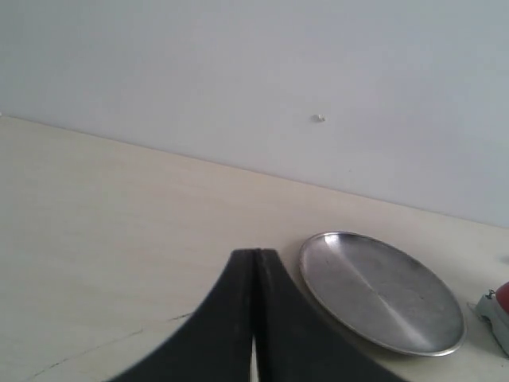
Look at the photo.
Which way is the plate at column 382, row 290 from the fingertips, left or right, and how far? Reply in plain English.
To be in line with the plate, the fingertips should slide 15.9 cm right.
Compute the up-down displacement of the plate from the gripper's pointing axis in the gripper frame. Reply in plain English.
In the gripper frame, the vertical correction needed to align with the plate is 23.6 cm down.
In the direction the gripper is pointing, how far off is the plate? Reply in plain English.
Projected onto the approach axis, the distance from the fingertips to the plate comes to 30.6 cm.
